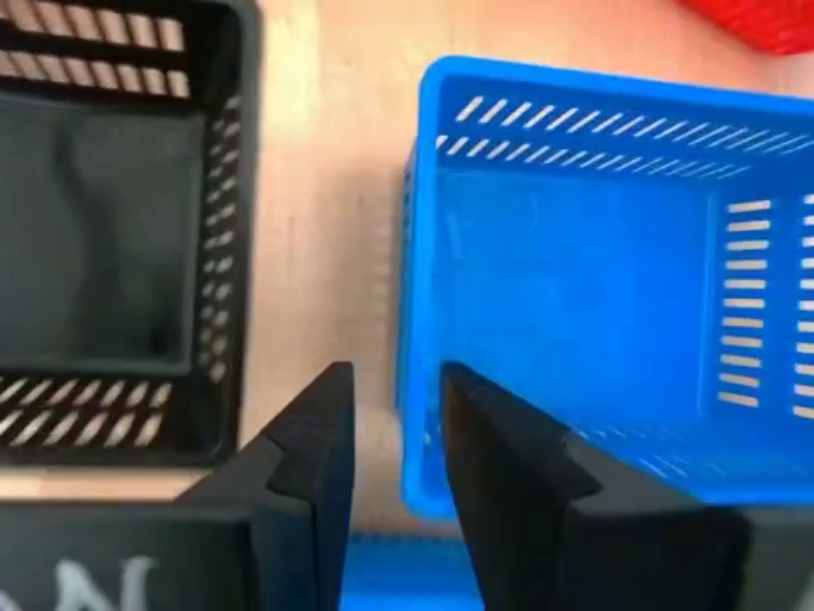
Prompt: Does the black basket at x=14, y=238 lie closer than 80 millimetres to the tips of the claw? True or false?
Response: False

